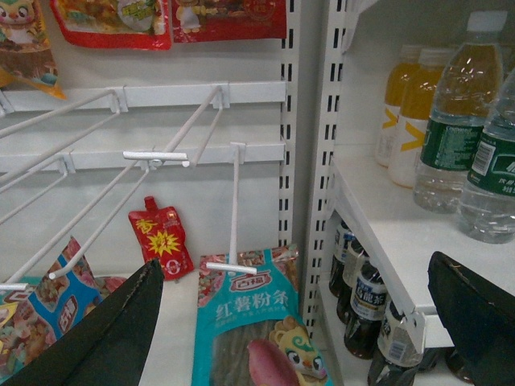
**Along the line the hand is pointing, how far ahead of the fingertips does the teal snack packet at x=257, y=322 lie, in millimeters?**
261 millimeters

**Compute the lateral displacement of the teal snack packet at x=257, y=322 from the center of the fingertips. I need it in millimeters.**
20 millimeters to the left

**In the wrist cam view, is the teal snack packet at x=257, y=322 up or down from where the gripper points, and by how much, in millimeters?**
349 millimeters down

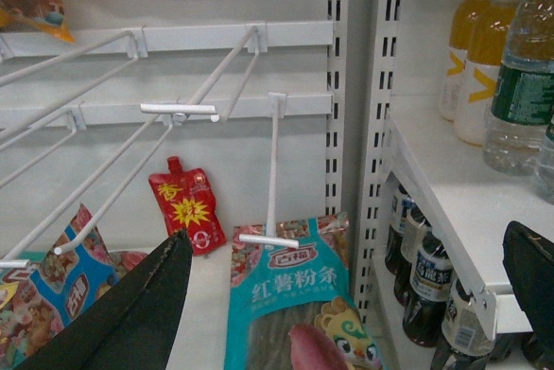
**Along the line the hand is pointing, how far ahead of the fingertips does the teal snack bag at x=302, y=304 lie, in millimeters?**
262 millimeters

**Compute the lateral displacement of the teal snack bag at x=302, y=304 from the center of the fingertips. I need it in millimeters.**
20 millimeters to the left

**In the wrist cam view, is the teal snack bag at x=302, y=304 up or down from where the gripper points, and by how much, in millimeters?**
348 millimeters down

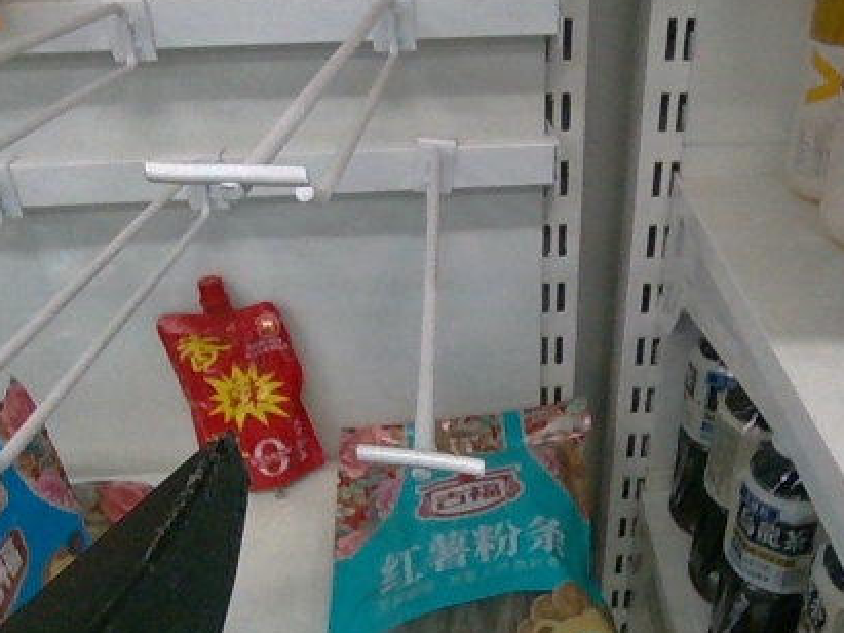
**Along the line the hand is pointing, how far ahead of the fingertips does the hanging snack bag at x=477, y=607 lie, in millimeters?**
257 millimeters

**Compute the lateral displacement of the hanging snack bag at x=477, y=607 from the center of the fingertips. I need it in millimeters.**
26 millimeters to the left

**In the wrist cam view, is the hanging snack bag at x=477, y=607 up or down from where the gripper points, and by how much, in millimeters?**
351 millimeters down

